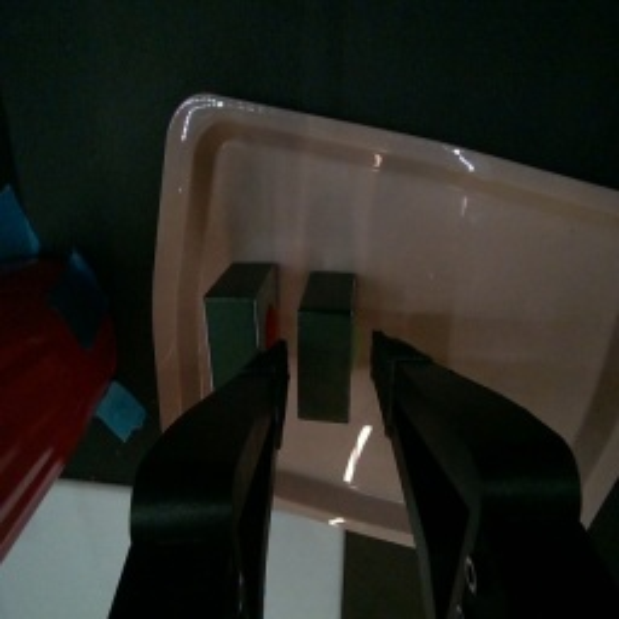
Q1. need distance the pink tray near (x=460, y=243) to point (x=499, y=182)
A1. 0.02 m.

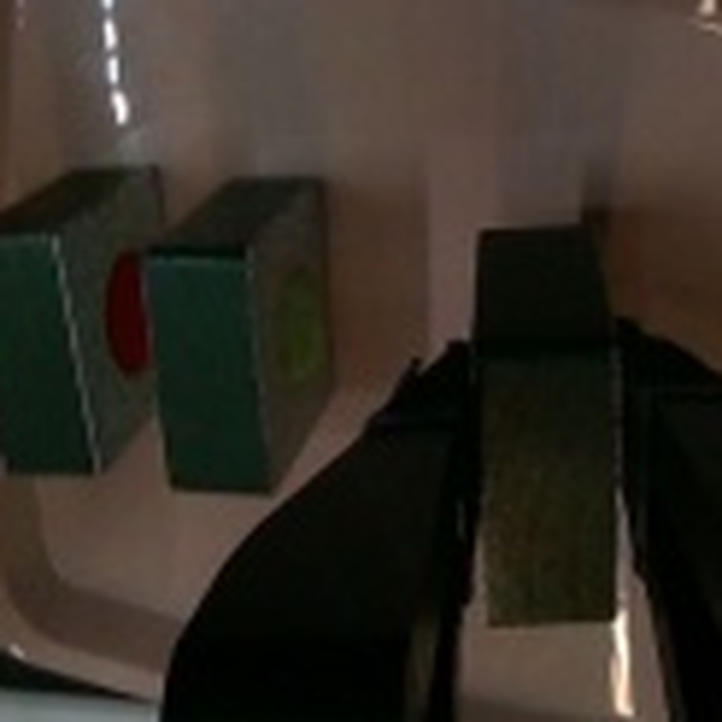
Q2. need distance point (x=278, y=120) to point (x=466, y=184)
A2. 0.04 m.

